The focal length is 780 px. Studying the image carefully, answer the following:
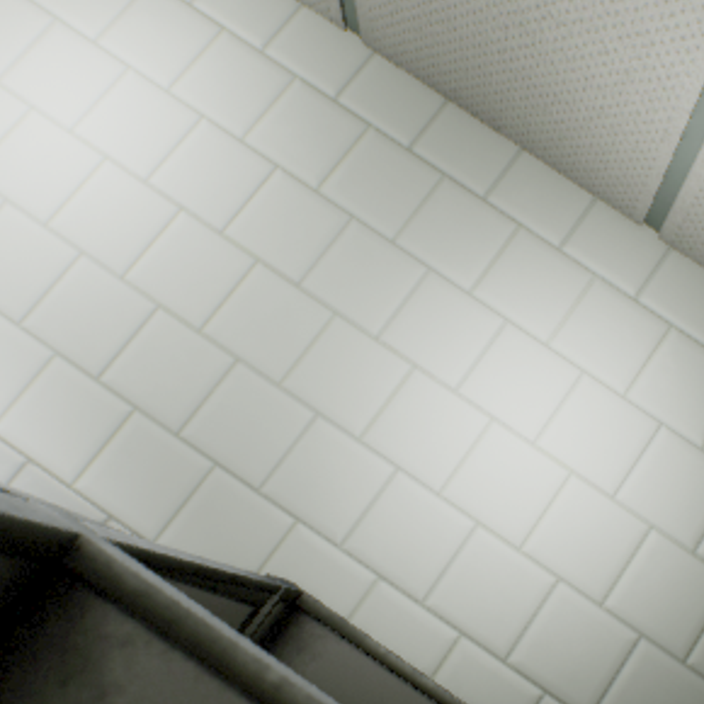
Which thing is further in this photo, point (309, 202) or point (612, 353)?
point (309, 202)

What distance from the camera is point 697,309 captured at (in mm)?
2027

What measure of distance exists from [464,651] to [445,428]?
1.87 feet

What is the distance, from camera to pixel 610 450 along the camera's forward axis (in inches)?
75.7

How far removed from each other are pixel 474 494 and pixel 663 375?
23.7 inches

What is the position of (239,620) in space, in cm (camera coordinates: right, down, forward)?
(-22, 54, 157)

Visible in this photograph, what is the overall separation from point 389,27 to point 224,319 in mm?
888

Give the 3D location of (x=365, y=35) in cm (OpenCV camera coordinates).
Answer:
(7, -85, 239)

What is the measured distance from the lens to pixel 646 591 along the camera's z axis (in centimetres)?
178

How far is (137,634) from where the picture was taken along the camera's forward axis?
758 millimetres

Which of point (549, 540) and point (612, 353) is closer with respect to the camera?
point (549, 540)

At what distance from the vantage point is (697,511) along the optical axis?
1.83 m

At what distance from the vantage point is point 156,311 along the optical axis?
7.28 ft

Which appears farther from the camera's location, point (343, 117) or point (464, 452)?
point (343, 117)

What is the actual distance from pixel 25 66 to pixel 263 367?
108cm

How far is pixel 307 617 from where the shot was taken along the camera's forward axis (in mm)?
1785

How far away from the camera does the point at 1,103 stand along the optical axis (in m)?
2.49

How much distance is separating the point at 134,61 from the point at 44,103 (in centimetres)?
26

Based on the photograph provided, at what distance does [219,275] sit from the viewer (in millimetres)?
2233

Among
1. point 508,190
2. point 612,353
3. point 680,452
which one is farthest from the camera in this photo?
point 508,190

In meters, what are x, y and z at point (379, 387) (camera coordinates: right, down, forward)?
(0.08, 0.10, 2.07)

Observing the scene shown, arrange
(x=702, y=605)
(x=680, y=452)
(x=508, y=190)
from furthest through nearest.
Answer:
(x=508, y=190)
(x=680, y=452)
(x=702, y=605)

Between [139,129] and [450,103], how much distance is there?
0.85m
